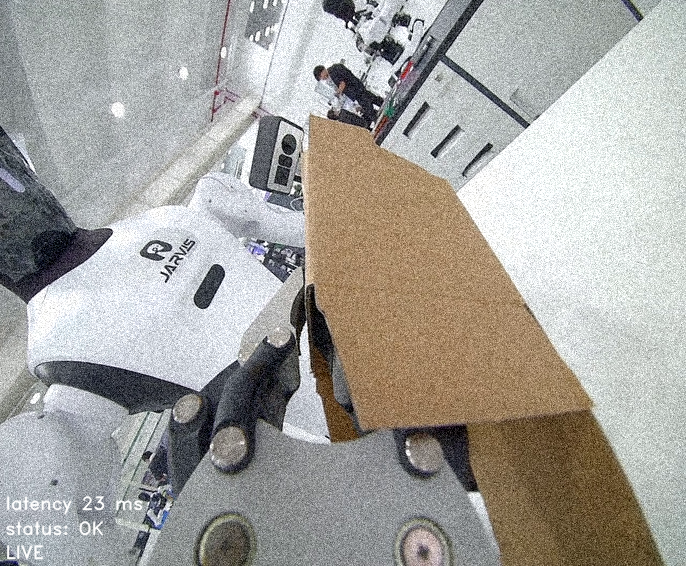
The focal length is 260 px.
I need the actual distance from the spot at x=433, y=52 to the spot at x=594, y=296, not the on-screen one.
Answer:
779 millimetres
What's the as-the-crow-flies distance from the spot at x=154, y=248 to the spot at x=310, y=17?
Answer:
6788 millimetres
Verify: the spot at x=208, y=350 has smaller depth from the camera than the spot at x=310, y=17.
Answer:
Yes
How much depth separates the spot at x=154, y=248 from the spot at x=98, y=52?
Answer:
2416 millimetres
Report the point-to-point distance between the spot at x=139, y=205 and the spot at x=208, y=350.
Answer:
5109 millimetres
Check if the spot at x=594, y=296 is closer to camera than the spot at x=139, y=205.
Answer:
Yes
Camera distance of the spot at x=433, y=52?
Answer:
693 millimetres
